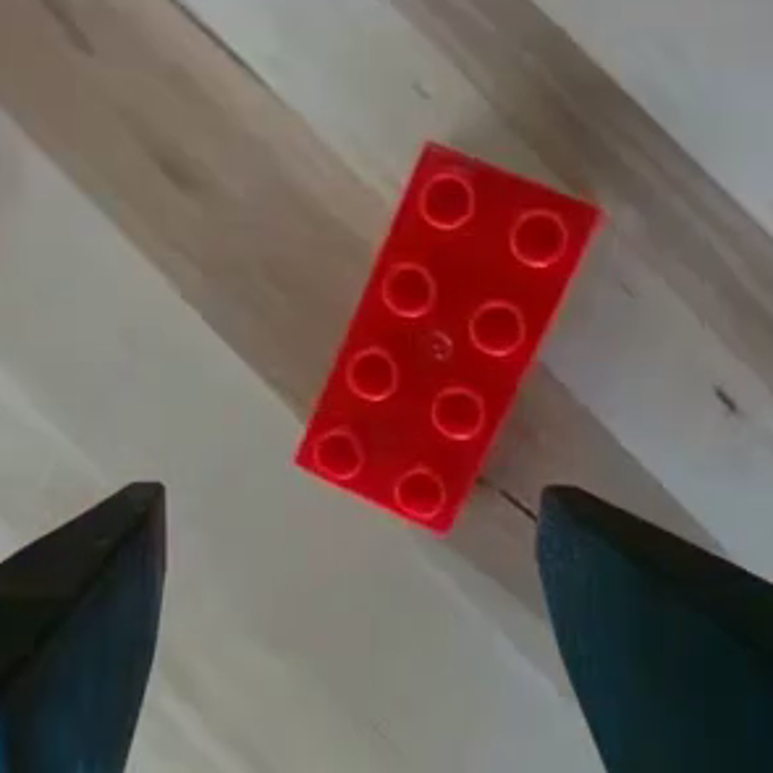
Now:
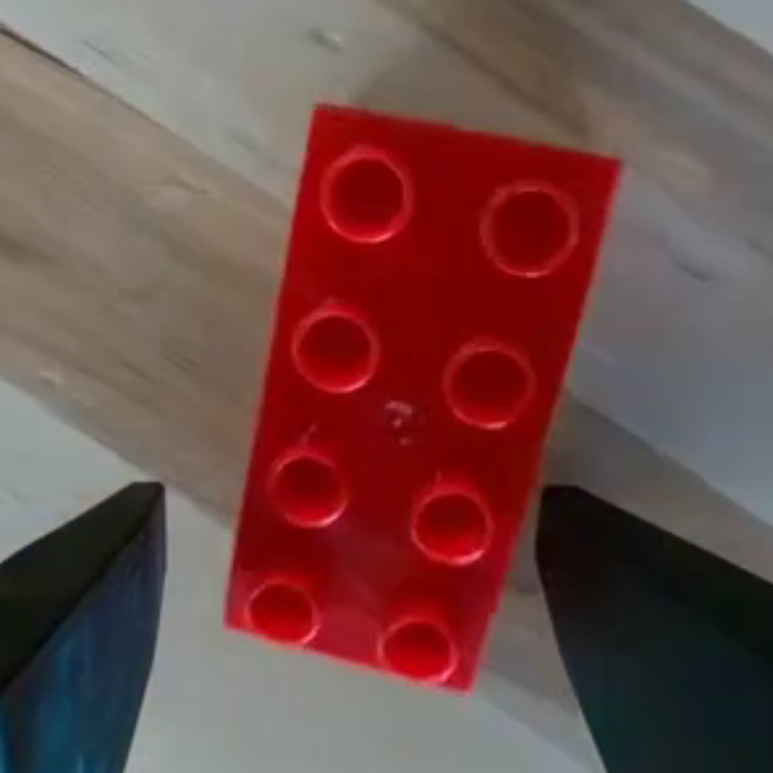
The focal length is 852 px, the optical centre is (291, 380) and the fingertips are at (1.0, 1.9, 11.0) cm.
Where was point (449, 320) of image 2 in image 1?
[480, 284]
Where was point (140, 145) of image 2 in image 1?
[287, 132]
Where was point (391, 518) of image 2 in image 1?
[420, 403]
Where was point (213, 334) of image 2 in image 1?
[305, 263]
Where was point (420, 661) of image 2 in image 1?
[420, 504]
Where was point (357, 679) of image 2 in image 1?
[372, 516]
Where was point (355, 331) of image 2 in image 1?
[422, 280]
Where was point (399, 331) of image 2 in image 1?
[449, 285]
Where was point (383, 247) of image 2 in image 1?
[450, 233]
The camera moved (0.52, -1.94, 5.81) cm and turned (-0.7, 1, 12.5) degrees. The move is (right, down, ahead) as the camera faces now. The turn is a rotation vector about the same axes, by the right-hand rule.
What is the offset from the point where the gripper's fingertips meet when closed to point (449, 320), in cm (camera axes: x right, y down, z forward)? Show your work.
In image 1: (480, 284)
Lens distortion: small
Corrected for the turn = (480, 284) rotated by (0.7, -1, -12.5) degrees = (439, 237)
Shift in y = 237 - 320 = -83 px
Pixels from centre = 237 - 380 = -143 px
Depth = (focal length * move down - pixels from centre * move ahead) / shift = (852 * (-1.94) - (-143) * 5.81) / (-83) = (-1652.88 - (-830.83)) / (-83) = -822.05 / (-83) = 9.9 cm
Right of the camera = (x - centre x) * depth / focal length = (449 - 291) * 9.9 / 852 = 1.8 cm
Down from the camera = (y - centre y) * depth / focal length = (320 - 380) * 9.9 / 852 = -0.7 cm
From the fingertips = (right, down, depth) - fingertips = (1.8, -0.7, 9.9) - (1.0, 1.9, 11.0) = (0.8, -2.6, -1.1) cm
Would the fingertips close on that exact spot? no
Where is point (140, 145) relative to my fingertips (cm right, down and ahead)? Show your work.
In image 1: (287, 132)
Lens distortion: small
Corrected for the turn = (287, 132) rotated by (0.7, -1, -12.5) degrees = (217, 129)
Shift in x = 217 - 140 = 77 px
Pixels from centre = 217 - 291 = -74 px
Depth = (focal length * move right - pixels from centre * move ahead) / shift = (852 * 0.52 - (-74) * 5.81) / 77 = (443.04 - (-429.94)) / 77 = 872.98 / 77 = 11.3 cm
Right of the camera = (x - centre x) * depth / focal length = (140 - 291) * 11.3 / 852 = -2.0 cm
Down from the camera = (y - centre y) * depth / focal length = (145 - 380) * 11.3 / 852 = -3.1 cm
From the fingertips = (right, down, depth) - fingertips = (-2.0, -3.1, 11.3) - (1.0, 1.9, 11.0) = (-3.0, -5.0, 0.3) cm
Would the fingertips close on that exact spot? no
